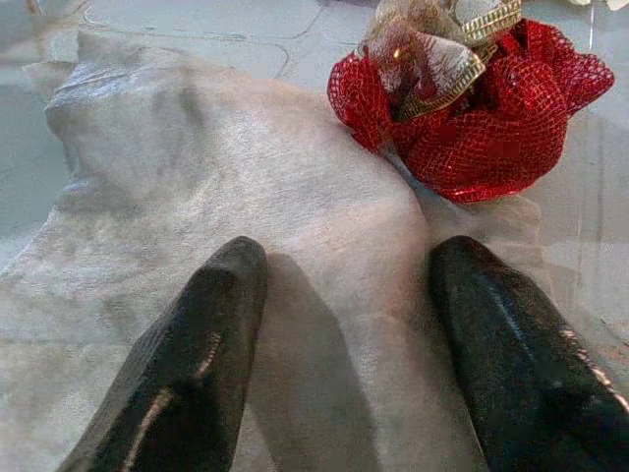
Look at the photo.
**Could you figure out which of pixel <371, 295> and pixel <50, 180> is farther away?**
pixel <50, 180>

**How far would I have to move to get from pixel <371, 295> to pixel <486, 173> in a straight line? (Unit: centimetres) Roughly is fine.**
roughly 5 centimeters

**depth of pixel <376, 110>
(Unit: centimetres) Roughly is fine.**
roughly 10 centimeters

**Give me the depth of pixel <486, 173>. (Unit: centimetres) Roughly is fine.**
roughly 10 centimeters

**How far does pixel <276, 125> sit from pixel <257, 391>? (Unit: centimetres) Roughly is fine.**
roughly 7 centimeters

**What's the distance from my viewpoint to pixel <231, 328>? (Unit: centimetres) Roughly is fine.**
roughly 7 centimeters

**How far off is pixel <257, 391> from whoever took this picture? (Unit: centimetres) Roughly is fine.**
roughly 9 centimeters

